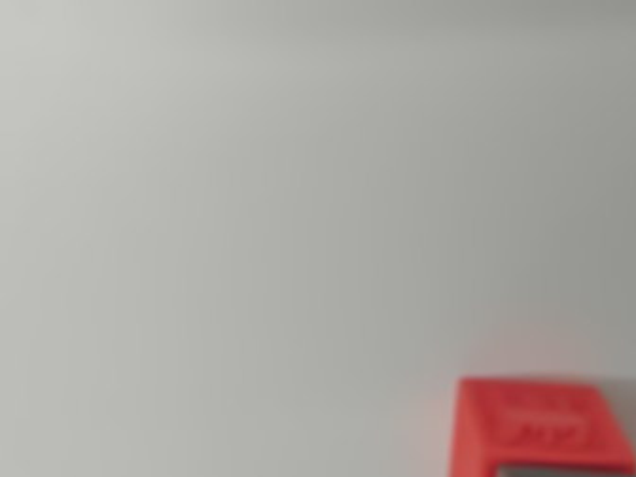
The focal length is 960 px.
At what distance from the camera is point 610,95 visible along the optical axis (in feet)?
1.13

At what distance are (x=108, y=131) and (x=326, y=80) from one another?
0.268ft

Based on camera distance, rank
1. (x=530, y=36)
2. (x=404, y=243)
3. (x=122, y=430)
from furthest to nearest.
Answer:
(x=122, y=430) → (x=404, y=243) → (x=530, y=36)

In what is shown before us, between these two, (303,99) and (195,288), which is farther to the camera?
(195,288)

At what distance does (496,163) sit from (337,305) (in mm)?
81

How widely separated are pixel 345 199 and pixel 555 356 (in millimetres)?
104

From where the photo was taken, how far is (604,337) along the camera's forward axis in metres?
0.37

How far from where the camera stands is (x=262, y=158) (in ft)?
1.16

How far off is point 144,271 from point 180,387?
5.0cm

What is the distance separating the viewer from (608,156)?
0.35 m

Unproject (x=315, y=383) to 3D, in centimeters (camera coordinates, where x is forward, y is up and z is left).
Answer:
(38.1, -5.8, 0.1)

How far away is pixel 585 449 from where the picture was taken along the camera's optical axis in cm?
34.0

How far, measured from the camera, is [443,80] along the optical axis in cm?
34.3

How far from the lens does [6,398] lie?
38.4 centimetres

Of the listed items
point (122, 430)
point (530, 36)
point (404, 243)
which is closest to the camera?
point (530, 36)

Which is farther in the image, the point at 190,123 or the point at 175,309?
the point at 175,309

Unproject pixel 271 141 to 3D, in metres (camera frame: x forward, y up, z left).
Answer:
(0.350, 0.036, 0.017)

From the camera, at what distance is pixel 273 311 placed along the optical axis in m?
0.37

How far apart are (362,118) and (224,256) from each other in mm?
74

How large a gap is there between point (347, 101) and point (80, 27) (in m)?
0.10

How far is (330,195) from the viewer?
357mm

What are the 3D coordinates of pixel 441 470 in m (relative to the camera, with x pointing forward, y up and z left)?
(0.393, -0.095, -0.051)

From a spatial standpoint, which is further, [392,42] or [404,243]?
[404,243]
